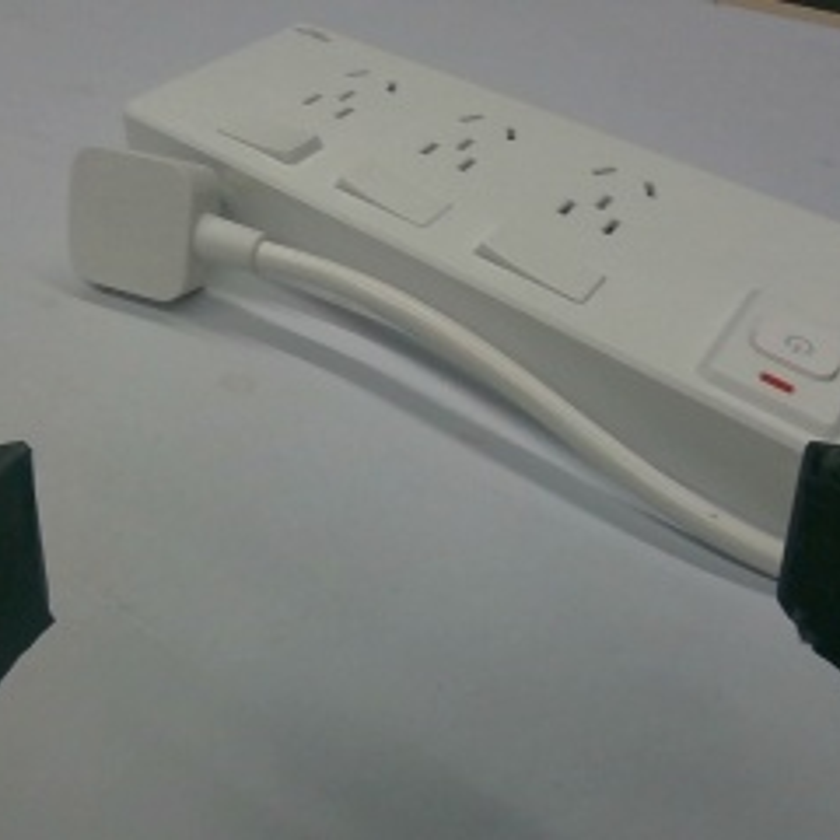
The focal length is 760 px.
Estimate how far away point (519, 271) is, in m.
0.180
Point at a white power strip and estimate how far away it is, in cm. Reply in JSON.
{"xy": [544, 246], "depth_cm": 18.7}
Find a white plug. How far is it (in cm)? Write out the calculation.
Pixel: (131, 229)
Edges: (126, 294), (148, 155)
Size in pixels = √((148 - 126)² + (294 - 155)²) = 141 px
True size ≈ 3.6 cm
Depth = focal length · true size / size in pixels = 760 · 3.6 / 141 = 19.4 cm
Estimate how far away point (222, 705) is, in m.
0.137
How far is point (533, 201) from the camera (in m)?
0.200
